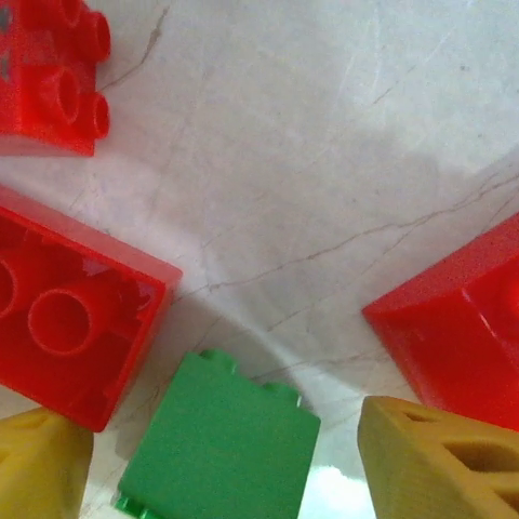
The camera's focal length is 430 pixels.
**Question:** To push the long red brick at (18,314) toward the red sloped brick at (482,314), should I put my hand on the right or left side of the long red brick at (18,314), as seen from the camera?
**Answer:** left

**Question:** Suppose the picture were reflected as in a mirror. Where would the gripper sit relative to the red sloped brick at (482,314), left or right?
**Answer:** right

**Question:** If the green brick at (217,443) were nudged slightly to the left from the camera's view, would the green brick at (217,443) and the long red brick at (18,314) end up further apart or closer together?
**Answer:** closer together

